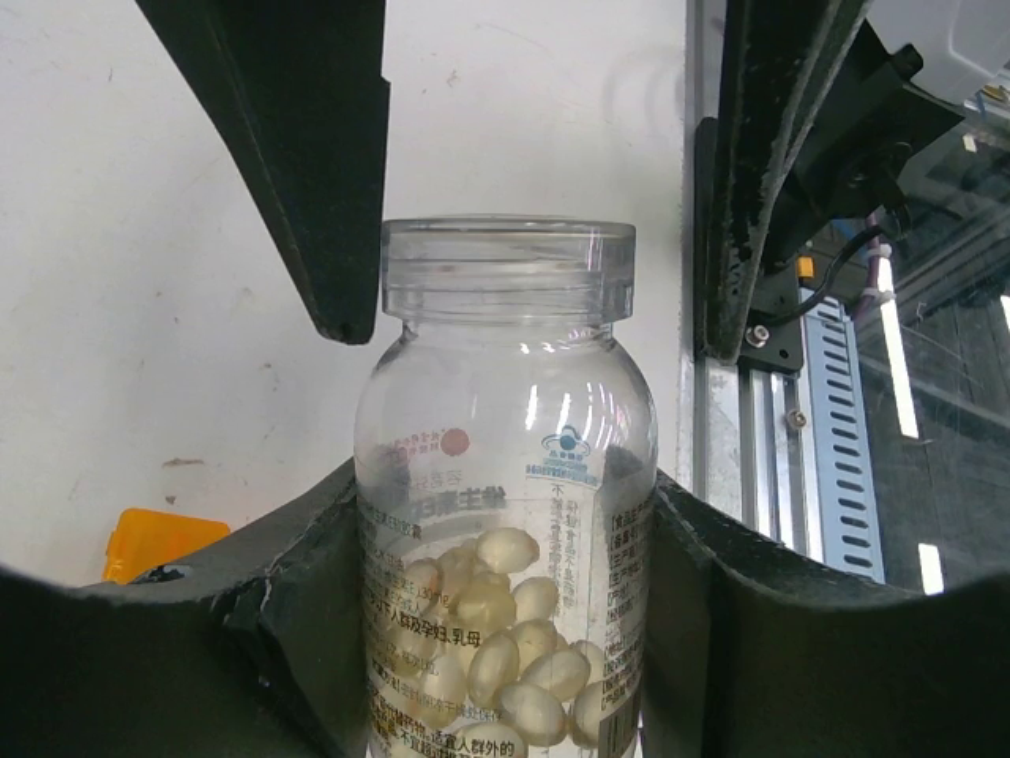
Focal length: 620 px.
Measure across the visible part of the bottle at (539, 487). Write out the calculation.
Real span ~ 4.7 cm
Edge pixels: (359, 487), (652, 487)
Apparent span = 652 - 359 = 293 px
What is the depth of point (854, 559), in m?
0.33
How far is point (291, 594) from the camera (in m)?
0.08
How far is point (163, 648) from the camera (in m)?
0.05
